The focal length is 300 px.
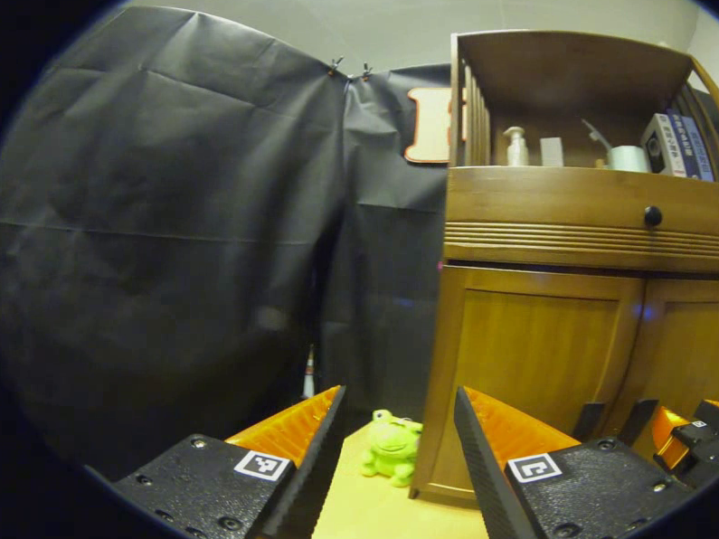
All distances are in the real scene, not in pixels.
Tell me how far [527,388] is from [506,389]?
0.03 meters

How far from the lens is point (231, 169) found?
53.7 cm

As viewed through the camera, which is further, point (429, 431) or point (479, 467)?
point (429, 431)

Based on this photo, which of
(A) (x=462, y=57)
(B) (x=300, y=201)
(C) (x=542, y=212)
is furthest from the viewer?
(B) (x=300, y=201)

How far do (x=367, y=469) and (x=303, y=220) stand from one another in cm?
68.6

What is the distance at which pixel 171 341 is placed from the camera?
0.45 meters

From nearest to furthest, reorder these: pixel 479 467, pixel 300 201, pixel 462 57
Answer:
pixel 479 467
pixel 462 57
pixel 300 201

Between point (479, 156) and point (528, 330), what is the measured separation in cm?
42.6

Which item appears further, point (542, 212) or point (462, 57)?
point (462, 57)

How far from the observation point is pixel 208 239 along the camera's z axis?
0.51 m

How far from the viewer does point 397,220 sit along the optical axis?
77.8 cm

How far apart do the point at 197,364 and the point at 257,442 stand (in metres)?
0.51

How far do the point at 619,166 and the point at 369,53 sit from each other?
42.57 inches

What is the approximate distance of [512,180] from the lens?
1.066ft

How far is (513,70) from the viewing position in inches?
17.96

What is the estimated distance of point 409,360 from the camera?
2.500 feet

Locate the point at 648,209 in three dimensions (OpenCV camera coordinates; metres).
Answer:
(0.340, -0.079, 0.207)

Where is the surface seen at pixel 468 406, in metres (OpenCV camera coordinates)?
(0.049, 0.076, 0.118)

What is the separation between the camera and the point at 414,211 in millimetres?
762

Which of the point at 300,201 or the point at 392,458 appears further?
the point at 300,201

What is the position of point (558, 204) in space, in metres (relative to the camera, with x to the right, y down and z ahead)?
(0.245, -0.091, 0.290)

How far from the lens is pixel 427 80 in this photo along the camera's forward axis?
0.78m

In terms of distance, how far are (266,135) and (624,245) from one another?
0.73 metres
